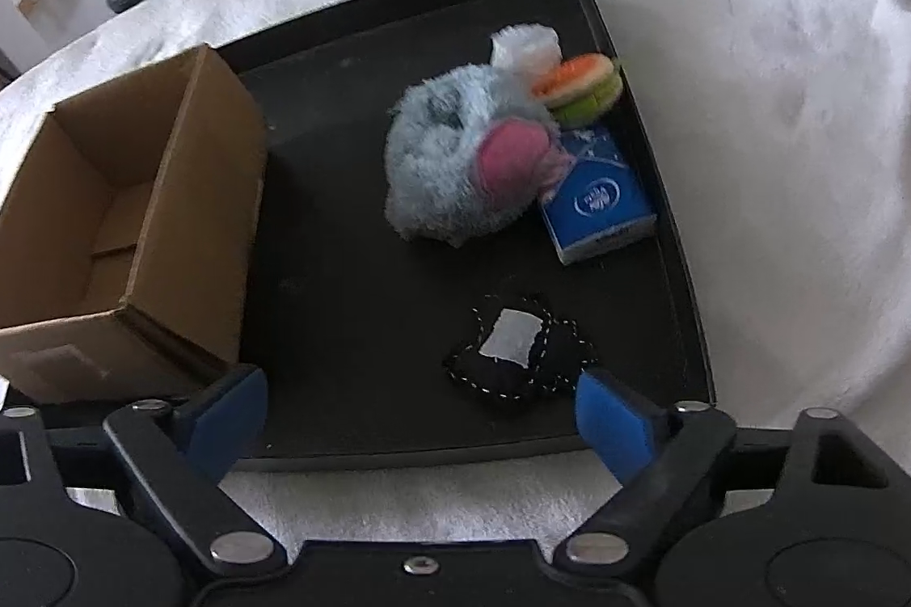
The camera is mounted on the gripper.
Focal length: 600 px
To reach the blue tissue pack from the image centre, should the gripper move away from or towards the image's left edge? Away from
Trimming the image upward from its lower edge, which of the black stitched pouch or the fluffy blue plush is the first to be trimmed off? The black stitched pouch
Which way should the blue tissue pack be pushed to move it toward the nearest side edge of the photo, right or left? Right
